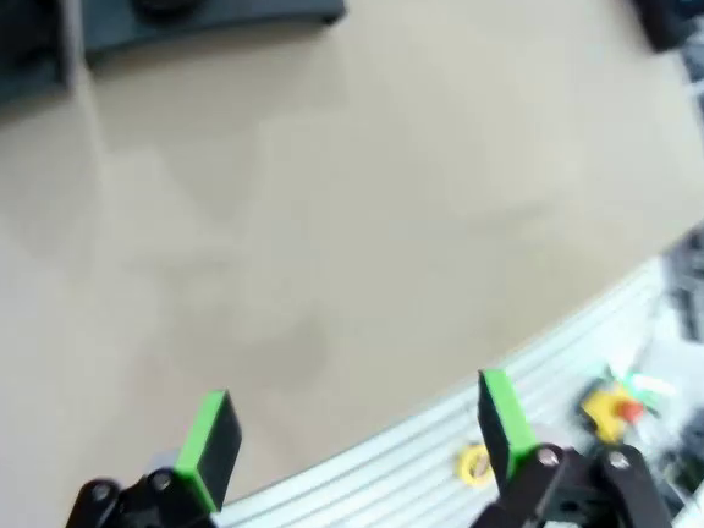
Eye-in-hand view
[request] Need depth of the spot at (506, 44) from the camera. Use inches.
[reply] ~18.1 inches
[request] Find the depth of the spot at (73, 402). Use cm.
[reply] ~29.6 centimeters
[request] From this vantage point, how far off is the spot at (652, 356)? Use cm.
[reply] ~67.7 centimeters
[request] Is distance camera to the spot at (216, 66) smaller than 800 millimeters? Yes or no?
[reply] yes
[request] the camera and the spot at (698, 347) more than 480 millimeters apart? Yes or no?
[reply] yes
